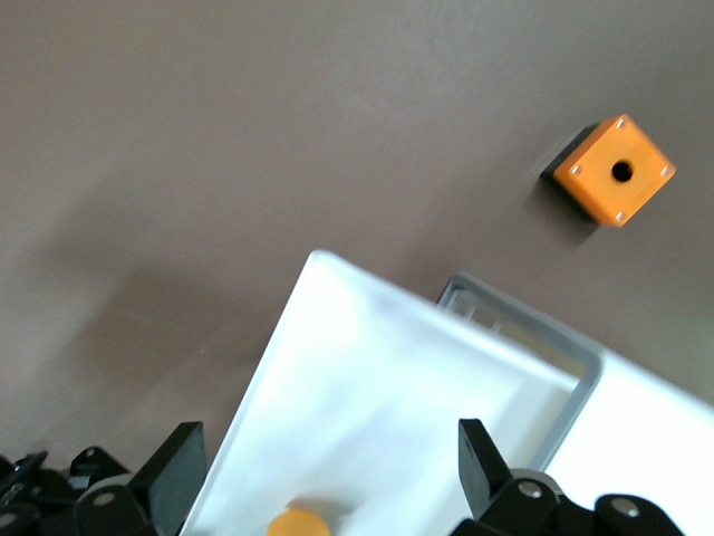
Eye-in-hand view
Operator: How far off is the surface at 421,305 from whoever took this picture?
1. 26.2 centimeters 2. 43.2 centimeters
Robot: 1. 26.2 centimeters
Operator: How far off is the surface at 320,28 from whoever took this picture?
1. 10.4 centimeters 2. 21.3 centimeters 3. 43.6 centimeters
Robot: 3. 43.6 centimeters
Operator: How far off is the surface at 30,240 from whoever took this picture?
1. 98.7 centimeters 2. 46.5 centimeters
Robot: 2. 46.5 centimeters
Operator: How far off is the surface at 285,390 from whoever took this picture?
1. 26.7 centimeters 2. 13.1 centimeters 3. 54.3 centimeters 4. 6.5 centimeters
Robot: 1. 26.7 centimeters
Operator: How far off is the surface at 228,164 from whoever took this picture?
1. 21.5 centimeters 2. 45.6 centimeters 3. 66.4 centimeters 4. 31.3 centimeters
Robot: 2. 45.6 centimeters
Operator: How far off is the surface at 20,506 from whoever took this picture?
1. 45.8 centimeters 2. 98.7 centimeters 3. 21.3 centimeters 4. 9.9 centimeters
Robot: 4. 9.9 centimeters
